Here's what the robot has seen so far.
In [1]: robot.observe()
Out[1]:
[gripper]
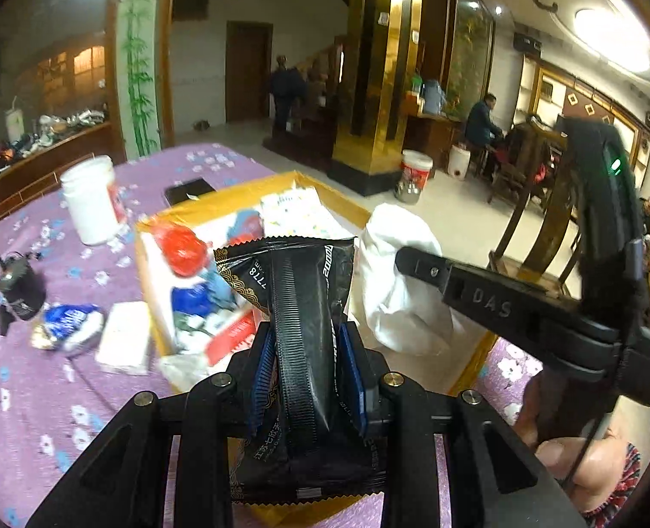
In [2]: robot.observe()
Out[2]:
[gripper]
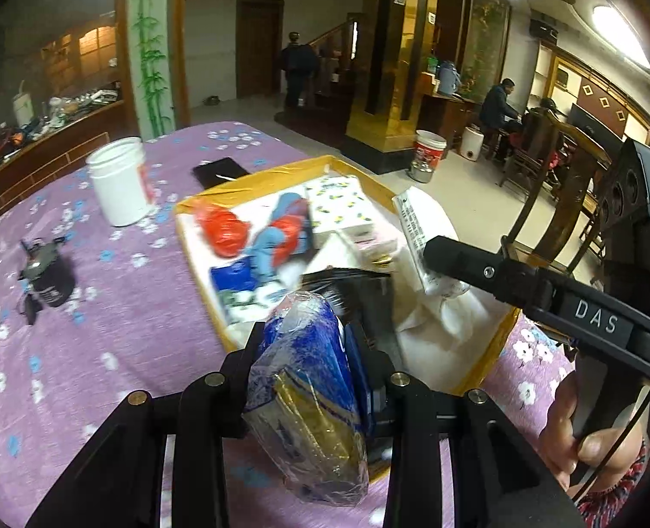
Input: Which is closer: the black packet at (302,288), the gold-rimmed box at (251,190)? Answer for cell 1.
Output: the black packet
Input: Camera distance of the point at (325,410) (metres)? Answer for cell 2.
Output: 0.070 m
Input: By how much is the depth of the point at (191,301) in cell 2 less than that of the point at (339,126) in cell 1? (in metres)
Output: 1.802 m
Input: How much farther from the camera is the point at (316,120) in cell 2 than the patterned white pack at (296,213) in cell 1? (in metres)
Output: 2.328 m
